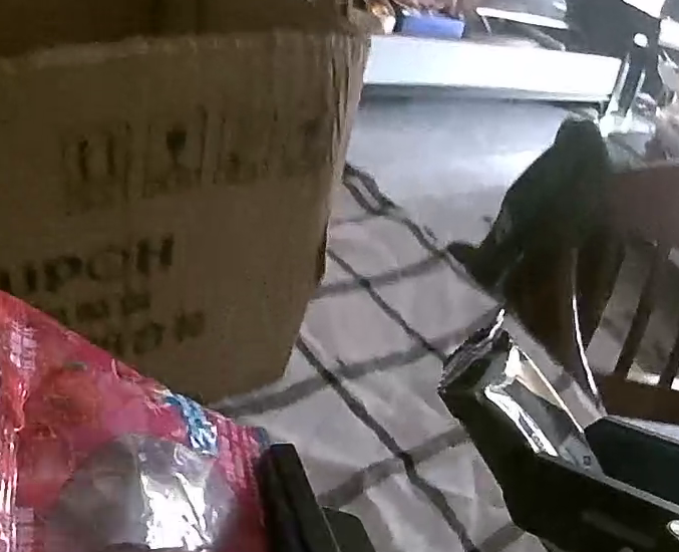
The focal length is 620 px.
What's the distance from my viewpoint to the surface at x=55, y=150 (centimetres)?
13.1 centimetres
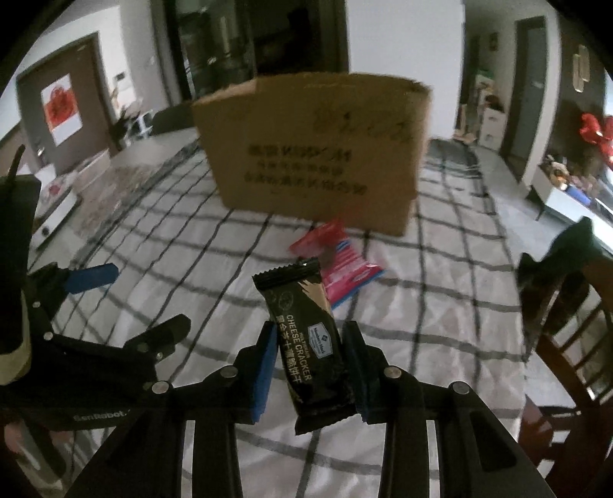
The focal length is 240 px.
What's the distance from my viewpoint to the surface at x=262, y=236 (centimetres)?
25.7 centimetres
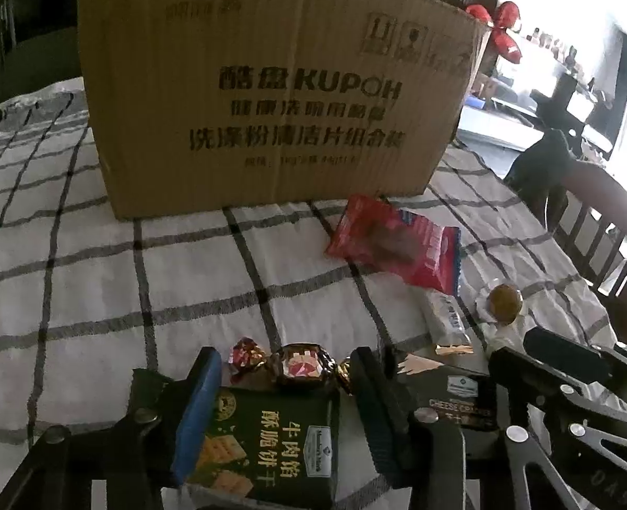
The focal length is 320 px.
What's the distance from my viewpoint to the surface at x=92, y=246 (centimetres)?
15.9 centimetres
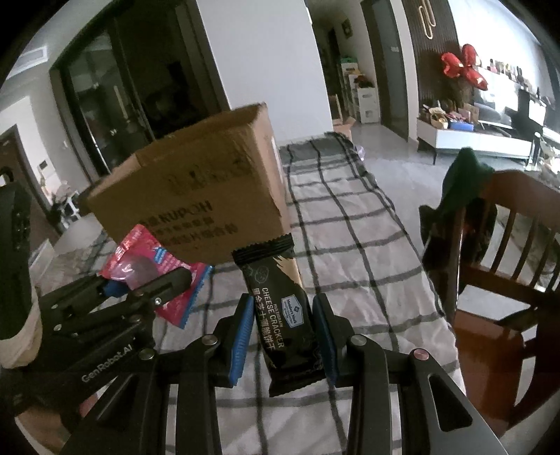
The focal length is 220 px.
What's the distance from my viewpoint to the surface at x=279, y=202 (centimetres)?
22.0 centimetres
